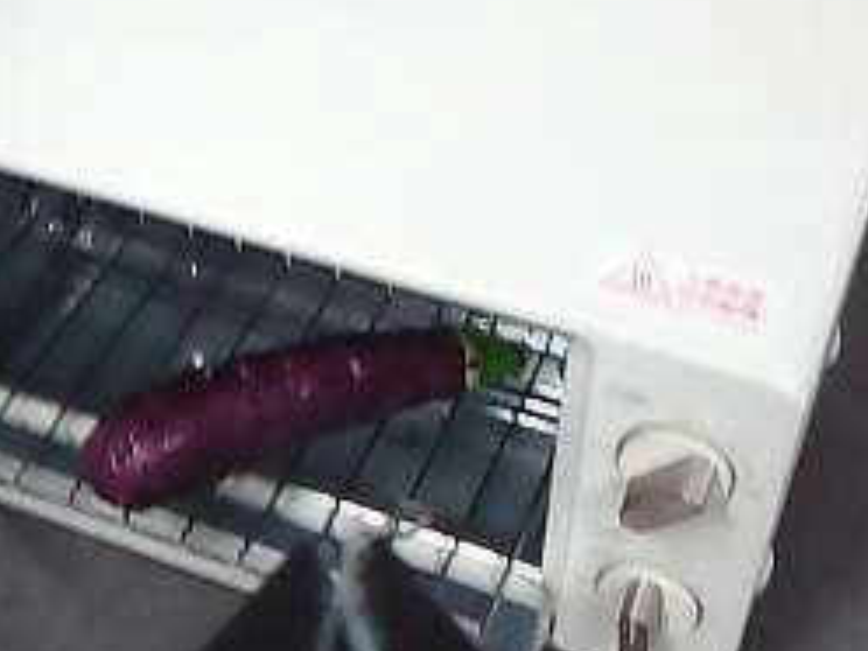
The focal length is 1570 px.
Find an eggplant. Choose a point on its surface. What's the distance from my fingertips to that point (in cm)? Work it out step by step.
Where the fingertips would meet: at (344, 579), depth ≈ 13.4 cm
Eggplant: at (243, 411), depth ≈ 55.9 cm
Ahead = object depth - fingertip depth = 55.9 - 13.4 = 42.5 cm
Right of the fingertips ≈ -3.6 cm
Down from the fingertips ≈ 2.2 cm
Total distance = sqrt(ahead^2 + right^2 + down^2) = sqrt(42.5^2 + (-3.6)^2 + 2.2^2) = 42.7 cm
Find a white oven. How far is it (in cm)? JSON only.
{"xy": [204, 106], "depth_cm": 54.7}
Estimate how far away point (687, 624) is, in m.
0.542
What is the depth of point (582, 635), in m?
0.574
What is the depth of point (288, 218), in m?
0.504
